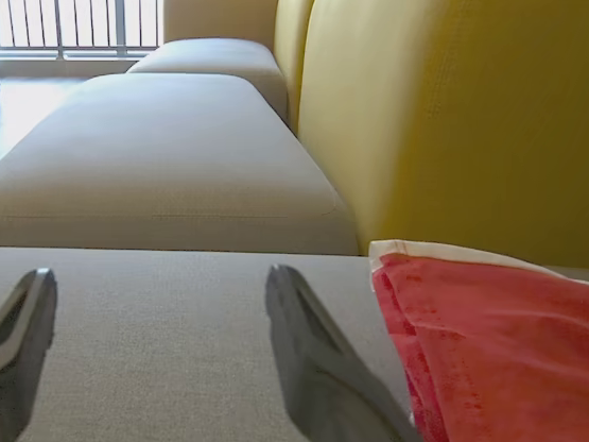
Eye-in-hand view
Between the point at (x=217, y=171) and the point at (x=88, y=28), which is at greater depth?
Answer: The point at (x=88, y=28)
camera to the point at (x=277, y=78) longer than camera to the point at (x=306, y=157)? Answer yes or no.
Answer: Yes
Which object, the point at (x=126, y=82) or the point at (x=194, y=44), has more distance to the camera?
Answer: The point at (x=194, y=44)
